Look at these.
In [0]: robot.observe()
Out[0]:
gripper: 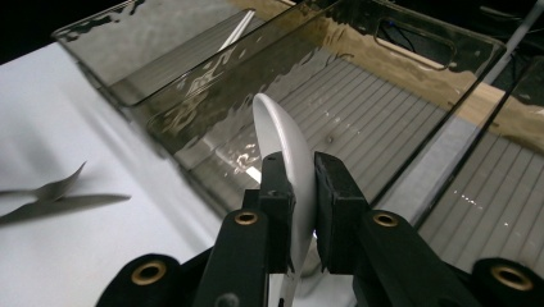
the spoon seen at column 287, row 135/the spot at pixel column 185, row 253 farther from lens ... the spot at pixel column 185, row 253
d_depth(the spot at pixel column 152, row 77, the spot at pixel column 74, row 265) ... 0.127 meters
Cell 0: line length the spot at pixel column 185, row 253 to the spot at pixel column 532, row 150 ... 0.323 meters
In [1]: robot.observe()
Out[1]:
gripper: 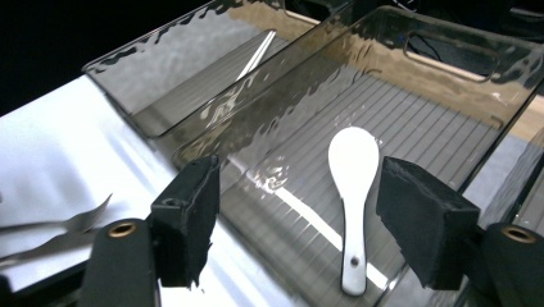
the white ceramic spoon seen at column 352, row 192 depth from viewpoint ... 0.223 meters
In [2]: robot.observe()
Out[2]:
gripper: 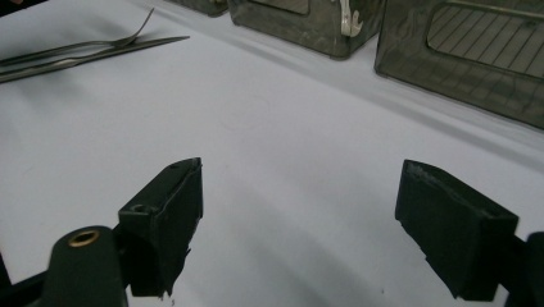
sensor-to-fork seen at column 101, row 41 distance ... 0.318 meters
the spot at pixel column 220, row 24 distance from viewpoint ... 0.311 meters
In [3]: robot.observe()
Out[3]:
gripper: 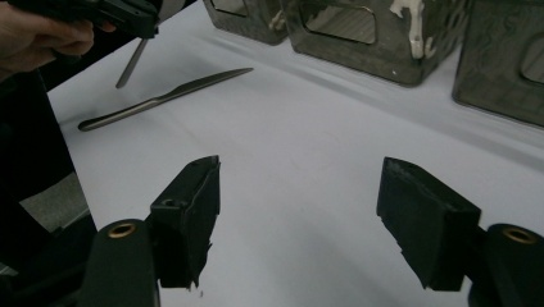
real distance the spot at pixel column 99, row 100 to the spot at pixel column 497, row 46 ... 0.441 meters
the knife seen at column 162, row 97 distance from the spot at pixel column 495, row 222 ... 0.330 meters
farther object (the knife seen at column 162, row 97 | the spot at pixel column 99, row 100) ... the spot at pixel column 99, row 100
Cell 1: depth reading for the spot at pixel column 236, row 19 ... 0.385 meters
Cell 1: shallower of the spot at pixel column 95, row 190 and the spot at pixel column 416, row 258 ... the spot at pixel column 416, row 258
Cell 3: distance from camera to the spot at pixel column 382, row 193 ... 0.098 meters
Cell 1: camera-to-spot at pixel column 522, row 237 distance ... 0.062 meters
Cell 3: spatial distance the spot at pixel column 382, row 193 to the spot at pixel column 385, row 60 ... 0.163 meters
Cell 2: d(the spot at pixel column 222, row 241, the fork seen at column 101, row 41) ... 0.298 meters
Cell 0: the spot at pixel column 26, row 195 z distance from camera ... 0.260 meters
